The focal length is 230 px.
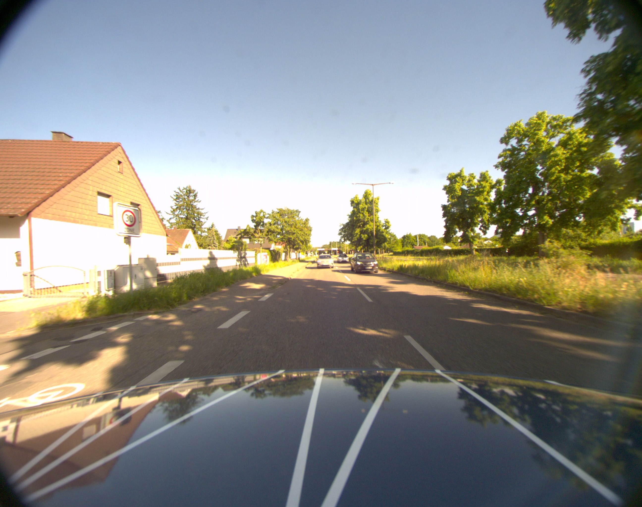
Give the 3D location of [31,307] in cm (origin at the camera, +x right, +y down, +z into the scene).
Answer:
(-966, 170, 750)

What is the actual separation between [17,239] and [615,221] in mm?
36403

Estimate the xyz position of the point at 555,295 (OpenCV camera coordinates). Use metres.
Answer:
(6.09, 1.04, 5.88)

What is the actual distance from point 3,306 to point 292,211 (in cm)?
3107

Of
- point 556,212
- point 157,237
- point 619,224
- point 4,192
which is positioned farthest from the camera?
point 556,212

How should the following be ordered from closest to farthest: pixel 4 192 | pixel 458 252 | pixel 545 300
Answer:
pixel 545 300 < pixel 4 192 < pixel 458 252

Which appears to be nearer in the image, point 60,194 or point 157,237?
point 60,194

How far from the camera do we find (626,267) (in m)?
13.6

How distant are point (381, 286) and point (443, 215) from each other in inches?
1254

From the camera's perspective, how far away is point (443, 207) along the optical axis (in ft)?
122

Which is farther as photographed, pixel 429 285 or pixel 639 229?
pixel 639 229

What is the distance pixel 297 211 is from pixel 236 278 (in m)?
24.9

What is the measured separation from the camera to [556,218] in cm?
2169

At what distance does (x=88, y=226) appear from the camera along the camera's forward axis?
35.4 feet

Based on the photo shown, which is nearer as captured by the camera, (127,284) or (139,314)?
(139,314)

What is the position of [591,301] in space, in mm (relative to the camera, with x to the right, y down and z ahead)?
(5737, 974, 4800)

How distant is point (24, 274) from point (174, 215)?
66.6 metres

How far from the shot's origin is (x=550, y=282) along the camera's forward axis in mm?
6156

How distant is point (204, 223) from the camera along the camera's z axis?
66458mm

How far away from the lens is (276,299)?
883cm

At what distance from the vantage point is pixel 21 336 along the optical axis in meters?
4.98

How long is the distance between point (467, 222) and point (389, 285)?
3097 centimetres

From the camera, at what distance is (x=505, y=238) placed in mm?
26702
